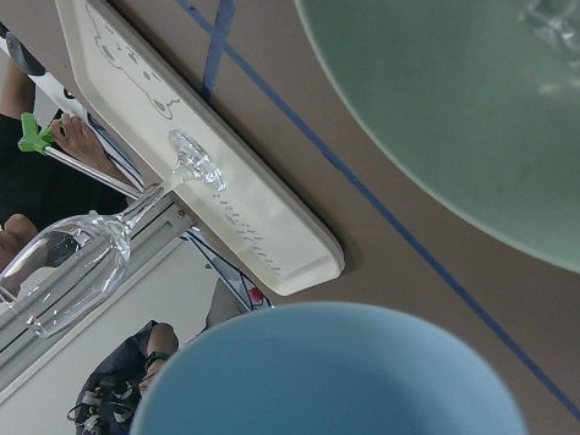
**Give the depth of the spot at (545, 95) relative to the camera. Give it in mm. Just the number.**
166

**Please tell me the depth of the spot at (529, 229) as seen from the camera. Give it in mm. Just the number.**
163

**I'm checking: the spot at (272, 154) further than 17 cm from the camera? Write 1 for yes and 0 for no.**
1

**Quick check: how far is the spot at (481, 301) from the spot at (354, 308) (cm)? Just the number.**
15.1

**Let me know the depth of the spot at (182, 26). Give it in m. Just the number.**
0.351

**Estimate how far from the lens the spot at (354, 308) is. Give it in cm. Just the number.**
20.2

